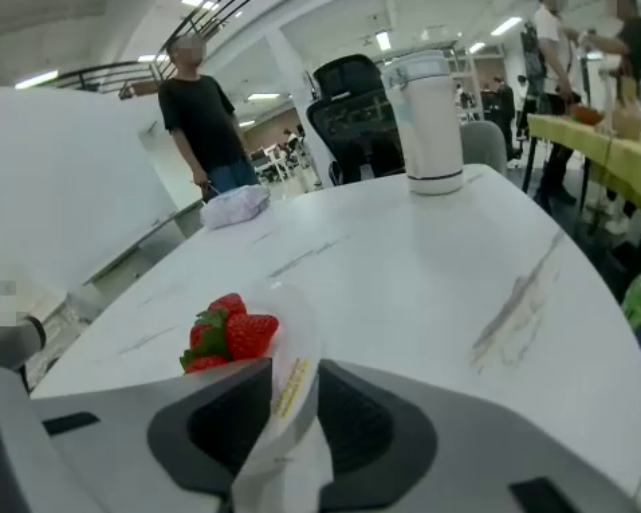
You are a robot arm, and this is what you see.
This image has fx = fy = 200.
- camera range to pixel (331, 306) (inches): 6
- distance camera to the strawberries at (232, 332) (inches): 5
- the person at (200, 120) camera range (inches): 37
- real distance the person at (200, 120) to the strawberries at (232, 332) (inches): 54
